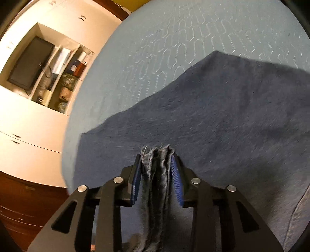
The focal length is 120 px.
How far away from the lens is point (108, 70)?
1.152 feet

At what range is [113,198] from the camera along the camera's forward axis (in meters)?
0.054

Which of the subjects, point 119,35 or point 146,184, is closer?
point 146,184

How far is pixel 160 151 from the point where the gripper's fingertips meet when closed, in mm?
14

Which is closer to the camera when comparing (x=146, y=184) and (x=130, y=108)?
(x=146, y=184)

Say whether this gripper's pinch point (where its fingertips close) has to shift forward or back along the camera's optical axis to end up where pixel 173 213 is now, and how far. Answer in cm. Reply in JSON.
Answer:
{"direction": "back", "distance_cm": 3.3}

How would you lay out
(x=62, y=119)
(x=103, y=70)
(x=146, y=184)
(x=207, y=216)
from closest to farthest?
(x=207, y=216), (x=146, y=184), (x=103, y=70), (x=62, y=119)

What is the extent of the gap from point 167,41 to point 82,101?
42.6cm

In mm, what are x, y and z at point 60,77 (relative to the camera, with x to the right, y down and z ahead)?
(-1317, -689, 1135)

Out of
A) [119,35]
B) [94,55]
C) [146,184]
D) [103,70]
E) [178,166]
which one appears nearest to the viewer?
[178,166]

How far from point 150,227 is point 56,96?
5.784 feet

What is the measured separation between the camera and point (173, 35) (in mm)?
201

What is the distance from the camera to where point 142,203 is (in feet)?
0.363

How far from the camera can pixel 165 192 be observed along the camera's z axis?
105 millimetres

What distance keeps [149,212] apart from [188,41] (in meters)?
0.260

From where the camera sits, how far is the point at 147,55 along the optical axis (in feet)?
0.751

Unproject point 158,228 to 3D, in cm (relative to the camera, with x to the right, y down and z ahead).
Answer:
(0.2, 10.5, 9.4)

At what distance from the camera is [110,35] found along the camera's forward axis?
154.9cm

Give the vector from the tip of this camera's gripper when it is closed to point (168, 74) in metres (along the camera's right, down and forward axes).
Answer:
(0.017, -0.118, 0.042)

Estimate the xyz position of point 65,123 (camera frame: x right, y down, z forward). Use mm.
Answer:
(-1212, -62, 1263)

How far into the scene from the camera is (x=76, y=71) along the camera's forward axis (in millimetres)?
1300

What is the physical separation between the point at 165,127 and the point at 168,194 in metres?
0.074

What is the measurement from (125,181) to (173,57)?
19.3 cm

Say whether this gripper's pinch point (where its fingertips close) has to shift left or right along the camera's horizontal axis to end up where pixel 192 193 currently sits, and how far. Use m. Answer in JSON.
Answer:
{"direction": "right", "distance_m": 0.020}

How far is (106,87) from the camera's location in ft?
0.992

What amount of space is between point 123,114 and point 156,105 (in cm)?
6.9

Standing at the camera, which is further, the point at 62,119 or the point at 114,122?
the point at 62,119
